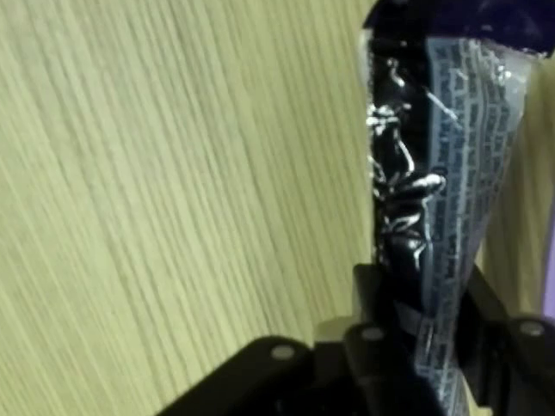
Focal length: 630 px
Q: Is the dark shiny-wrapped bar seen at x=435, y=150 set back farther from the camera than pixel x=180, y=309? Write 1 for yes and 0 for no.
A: 0
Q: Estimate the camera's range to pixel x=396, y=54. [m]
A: 0.133 metres
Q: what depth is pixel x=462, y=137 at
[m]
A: 0.135 metres
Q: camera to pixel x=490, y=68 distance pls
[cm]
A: 13.2 centimetres
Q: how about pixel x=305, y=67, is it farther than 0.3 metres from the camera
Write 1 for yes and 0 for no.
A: 0
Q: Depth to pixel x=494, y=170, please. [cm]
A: 14.1 centimetres
